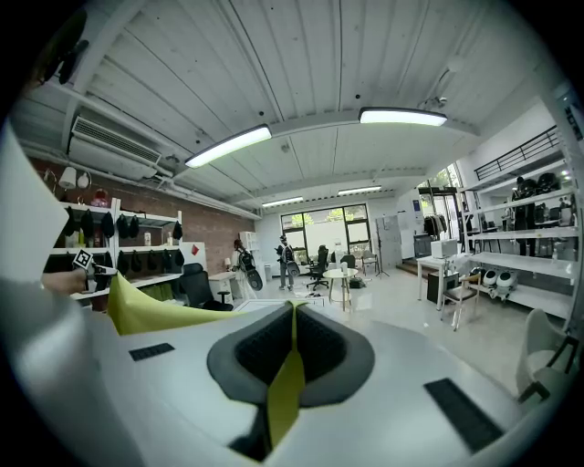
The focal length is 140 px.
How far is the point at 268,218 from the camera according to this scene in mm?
7176

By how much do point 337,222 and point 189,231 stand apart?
591.2cm

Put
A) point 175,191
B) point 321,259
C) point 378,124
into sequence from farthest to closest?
point 321,259
point 175,191
point 378,124

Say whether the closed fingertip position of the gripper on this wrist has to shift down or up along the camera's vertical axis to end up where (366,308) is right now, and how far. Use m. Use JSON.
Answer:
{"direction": "down", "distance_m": 1.672}

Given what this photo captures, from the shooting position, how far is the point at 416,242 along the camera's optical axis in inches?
222.49

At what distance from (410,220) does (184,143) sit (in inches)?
357.63

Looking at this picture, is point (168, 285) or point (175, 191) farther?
point (175, 191)

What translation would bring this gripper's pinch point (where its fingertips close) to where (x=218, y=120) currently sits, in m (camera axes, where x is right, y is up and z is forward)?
(-1.187, 2.006, 1.686)

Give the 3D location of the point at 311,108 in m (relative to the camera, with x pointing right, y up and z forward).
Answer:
(0.364, 2.145, 1.841)

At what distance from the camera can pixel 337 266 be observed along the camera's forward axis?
651.3cm

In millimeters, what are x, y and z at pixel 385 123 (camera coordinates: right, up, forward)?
(1964, 2334, 2062)

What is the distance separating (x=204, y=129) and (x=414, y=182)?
7.504m

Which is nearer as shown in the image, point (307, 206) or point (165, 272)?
point (165, 272)

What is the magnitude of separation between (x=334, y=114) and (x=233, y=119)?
5.604 feet

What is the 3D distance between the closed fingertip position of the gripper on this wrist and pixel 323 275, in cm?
307.8

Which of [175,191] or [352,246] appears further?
[352,246]

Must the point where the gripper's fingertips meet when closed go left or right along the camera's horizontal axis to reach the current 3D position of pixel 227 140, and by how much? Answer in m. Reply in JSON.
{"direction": "left", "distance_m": 0.930}

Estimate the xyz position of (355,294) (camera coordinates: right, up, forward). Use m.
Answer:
(2.024, -1.763, 3.920)

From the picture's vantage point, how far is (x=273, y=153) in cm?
304.3

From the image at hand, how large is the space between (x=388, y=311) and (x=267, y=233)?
599.1cm

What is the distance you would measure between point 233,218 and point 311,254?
13.259 feet

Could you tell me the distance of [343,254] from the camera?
6376 millimetres

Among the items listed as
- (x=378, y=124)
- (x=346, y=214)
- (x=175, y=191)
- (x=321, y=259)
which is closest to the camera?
(x=378, y=124)

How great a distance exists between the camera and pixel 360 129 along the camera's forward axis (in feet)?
7.565

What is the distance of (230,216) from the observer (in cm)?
590.6

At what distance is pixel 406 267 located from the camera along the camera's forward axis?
5.061 m

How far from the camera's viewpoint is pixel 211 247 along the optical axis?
4.470 metres
